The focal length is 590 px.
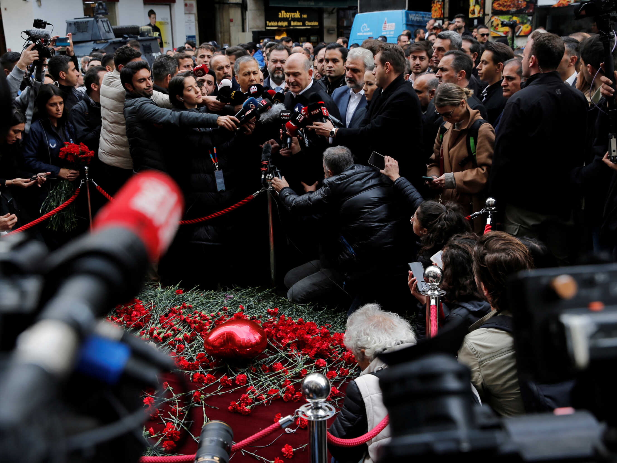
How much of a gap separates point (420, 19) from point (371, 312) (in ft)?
50.1

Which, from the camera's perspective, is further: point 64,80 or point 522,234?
point 64,80

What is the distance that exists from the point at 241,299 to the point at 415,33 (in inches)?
479

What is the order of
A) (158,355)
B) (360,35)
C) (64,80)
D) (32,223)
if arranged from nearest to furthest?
(158,355), (32,223), (64,80), (360,35)

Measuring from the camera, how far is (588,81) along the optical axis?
15.5 feet

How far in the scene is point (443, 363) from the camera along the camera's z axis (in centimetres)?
76

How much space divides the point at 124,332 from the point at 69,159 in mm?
5134

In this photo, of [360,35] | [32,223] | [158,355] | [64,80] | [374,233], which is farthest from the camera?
[360,35]

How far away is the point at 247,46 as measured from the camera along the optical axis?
42.5 ft

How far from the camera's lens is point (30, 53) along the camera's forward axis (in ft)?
19.0

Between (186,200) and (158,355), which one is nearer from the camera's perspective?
(158,355)

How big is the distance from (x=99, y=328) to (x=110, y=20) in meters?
22.0

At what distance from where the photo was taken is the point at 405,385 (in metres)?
0.76

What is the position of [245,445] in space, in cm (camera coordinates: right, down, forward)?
(-27, 92, 254)

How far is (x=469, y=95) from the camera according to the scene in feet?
15.3

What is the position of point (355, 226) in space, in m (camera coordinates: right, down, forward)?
(0.33, -0.04, 4.20)

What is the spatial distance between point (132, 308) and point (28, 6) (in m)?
17.4

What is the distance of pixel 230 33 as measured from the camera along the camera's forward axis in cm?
2559

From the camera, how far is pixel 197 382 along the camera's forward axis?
345cm

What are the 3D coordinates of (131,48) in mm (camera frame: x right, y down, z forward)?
(-1744, -1807, 5840)

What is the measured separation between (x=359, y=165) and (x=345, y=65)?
186 centimetres

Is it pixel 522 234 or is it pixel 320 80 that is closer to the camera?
pixel 522 234

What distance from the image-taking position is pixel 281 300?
4598 millimetres
